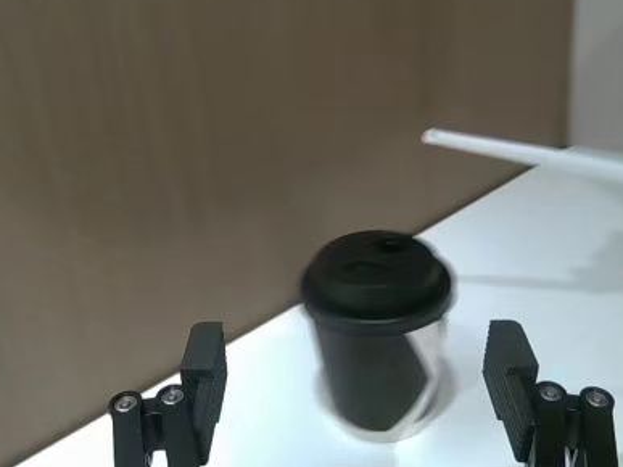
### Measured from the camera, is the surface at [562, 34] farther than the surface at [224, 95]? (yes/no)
yes

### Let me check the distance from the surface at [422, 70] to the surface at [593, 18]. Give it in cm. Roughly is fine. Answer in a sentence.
It's about 29 cm.

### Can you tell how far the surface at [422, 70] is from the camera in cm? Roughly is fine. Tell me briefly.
Around 57 cm.

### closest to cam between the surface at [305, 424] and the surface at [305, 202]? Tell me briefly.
The surface at [305, 424].

